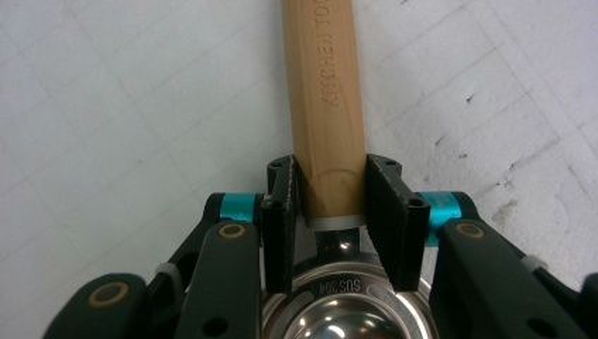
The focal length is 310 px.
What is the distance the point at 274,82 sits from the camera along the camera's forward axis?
0.360 feet

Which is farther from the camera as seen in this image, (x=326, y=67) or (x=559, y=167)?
(x=559, y=167)

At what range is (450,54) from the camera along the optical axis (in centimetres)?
11.0

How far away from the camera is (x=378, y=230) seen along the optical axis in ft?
0.27

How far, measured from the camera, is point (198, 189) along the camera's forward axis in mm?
108

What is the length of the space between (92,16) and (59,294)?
0.326 ft

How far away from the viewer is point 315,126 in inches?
3.40

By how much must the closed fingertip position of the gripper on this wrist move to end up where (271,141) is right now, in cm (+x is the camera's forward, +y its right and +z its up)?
(-0.3, -1.8, 1.6)

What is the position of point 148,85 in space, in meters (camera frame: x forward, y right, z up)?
(0.109, -0.053, 0.030)

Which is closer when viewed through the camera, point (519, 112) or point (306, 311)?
point (306, 311)

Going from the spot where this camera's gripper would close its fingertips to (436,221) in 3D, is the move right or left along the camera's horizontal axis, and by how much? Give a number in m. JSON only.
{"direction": "right", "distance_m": 0.025}

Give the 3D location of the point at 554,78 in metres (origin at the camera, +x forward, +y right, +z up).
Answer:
(0.109, 0.092, 0.033)

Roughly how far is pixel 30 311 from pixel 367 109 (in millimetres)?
138

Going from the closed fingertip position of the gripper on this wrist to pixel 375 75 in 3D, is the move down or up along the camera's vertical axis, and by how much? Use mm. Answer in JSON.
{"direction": "up", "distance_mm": 40}

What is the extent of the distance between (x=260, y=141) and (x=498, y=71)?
0.09 m

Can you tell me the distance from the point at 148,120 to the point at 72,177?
3.4 cm

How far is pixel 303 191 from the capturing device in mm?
89

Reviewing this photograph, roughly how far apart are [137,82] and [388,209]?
0.10 metres

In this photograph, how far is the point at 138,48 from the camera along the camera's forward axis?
0.358ft

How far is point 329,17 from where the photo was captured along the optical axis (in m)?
0.09

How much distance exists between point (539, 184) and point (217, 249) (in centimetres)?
11.3

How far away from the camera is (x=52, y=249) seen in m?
0.11

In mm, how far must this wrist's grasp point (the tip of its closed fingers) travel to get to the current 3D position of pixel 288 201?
43

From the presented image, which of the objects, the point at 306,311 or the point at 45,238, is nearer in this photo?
the point at 306,311

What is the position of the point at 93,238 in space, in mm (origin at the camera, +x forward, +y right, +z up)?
(107, -72, -24)
